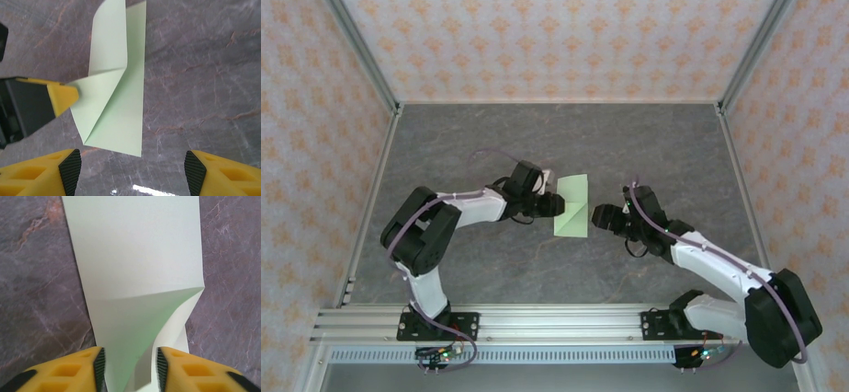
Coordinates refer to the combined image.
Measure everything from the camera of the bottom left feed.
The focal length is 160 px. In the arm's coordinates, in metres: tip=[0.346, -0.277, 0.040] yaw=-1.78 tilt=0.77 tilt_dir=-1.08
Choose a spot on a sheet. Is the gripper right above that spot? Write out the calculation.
Sheet: at (134, 257)
Spot straight below the gripper: (109, 343)
Offset right in the image ≈ 0.023 m
Offset up in the image ≈ 0.064 m
Image right, in the arm's axes = (cos(yaw), sin(yaw)) = (cos(-1.78), sin(-1.78)) = (-0.208, -0.978)
Image up, in the arm's axes = (-sin(yaw), cos(yaw)) = (0.978, -0.208)
Move = offset right × image right + offset up × image up = 0.023 × (-0.208, -0.978) + 0.064 × (0.978, -0.208) = (0.058, -0.036) m
New position = tip + move = (0.346, -0.277) + (0.058, -0.036) = (0.404, -0.313) m
Distance to move = √(0.058² + (-0.036)²) = 0.068 m
Lined up (within 0.02 m)? 0.068 ≥ 0.02, so no
